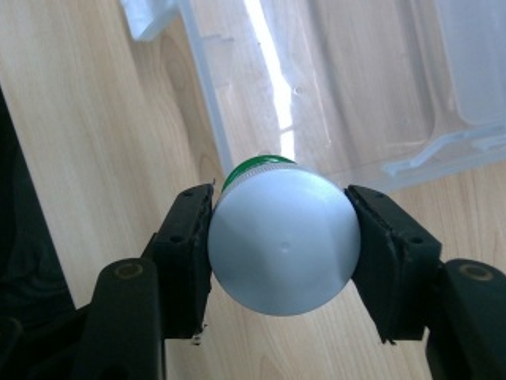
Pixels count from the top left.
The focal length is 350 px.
**Question:** Find the true width of the white-capped bottle at pixel [279, 243]. In centimetres, please.
**Answer:** About 4.0 cm

